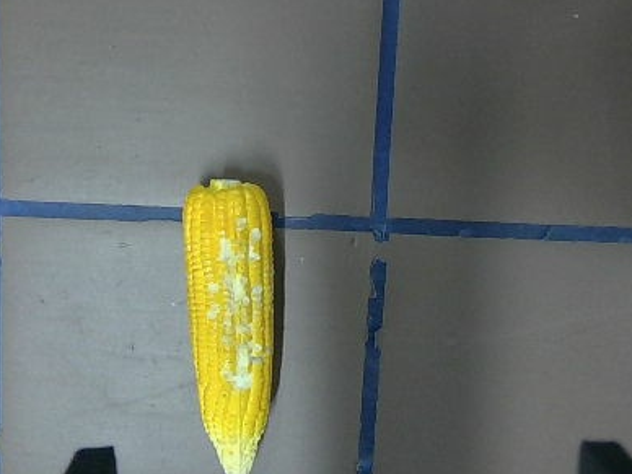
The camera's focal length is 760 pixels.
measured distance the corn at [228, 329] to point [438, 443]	16.5 cm
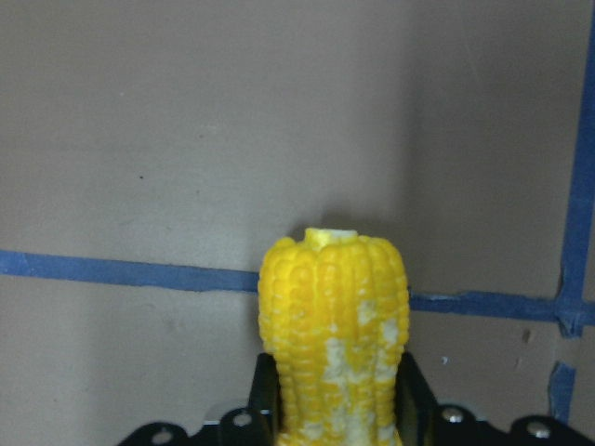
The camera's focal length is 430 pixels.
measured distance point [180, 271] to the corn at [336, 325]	7.8 cm
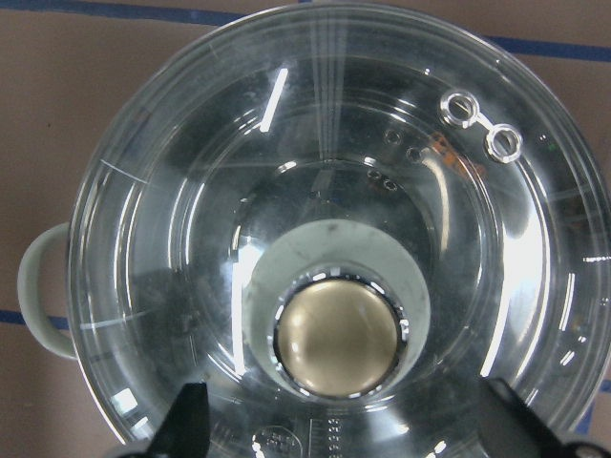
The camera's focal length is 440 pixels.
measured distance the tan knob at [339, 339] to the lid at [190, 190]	15.2 cm
